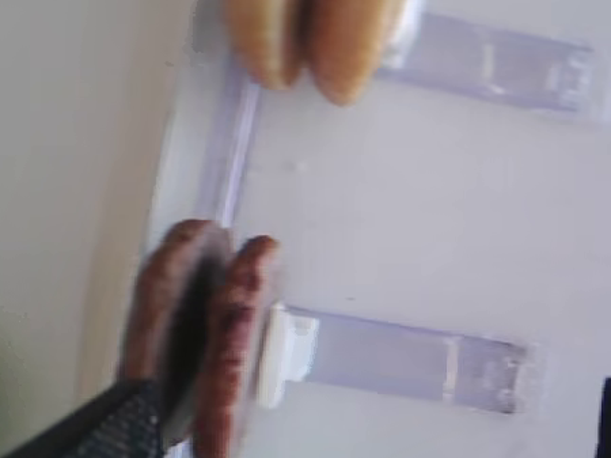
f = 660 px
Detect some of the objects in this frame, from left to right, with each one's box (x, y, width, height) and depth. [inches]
1. brown sausage: [118, 220, 113, 197]; 8.9 in
2. clear plastic dispenser tray: [289, 309, 245, 104]; 12.6 in

